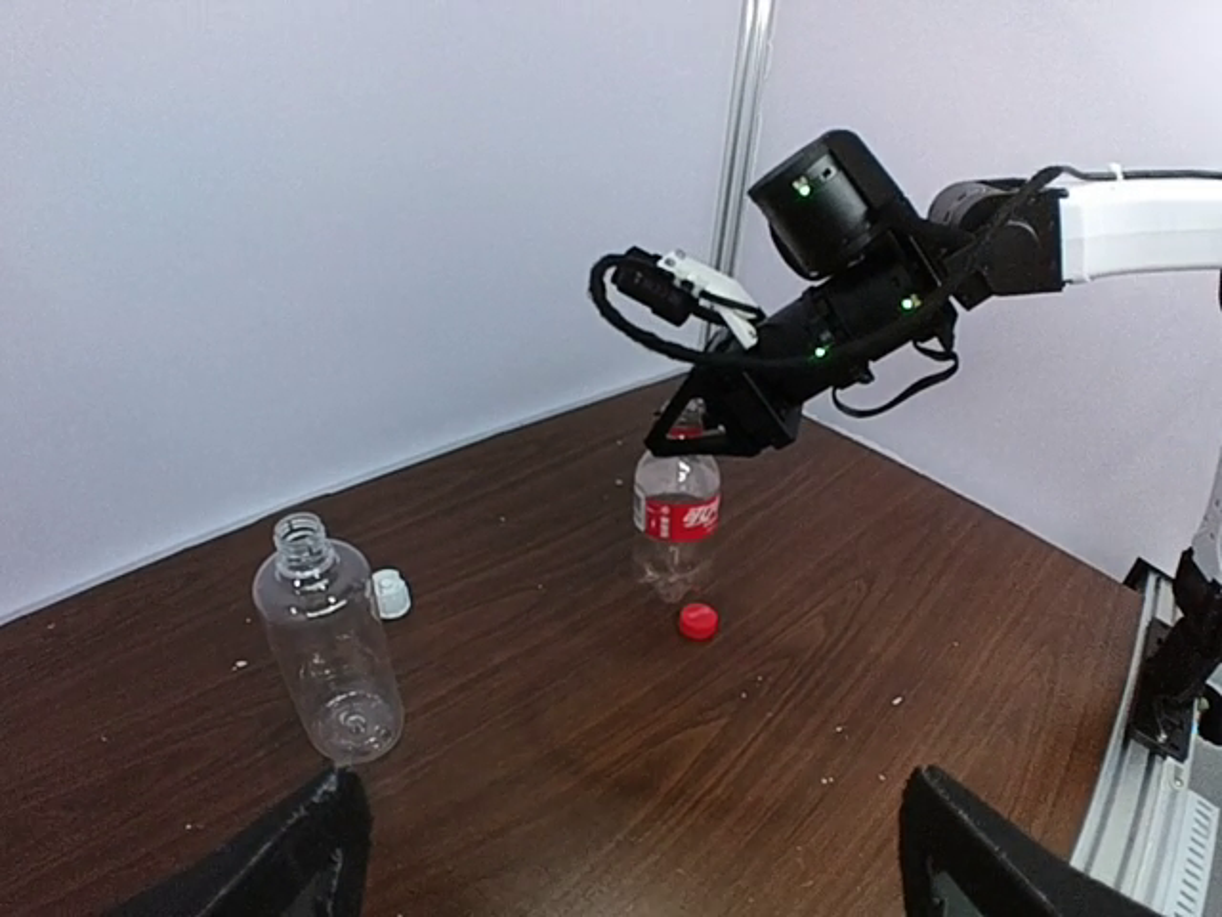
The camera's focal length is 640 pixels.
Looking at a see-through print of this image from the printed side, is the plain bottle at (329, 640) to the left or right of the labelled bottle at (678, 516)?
Left

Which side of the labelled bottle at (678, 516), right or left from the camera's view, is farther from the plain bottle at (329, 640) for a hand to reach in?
Right

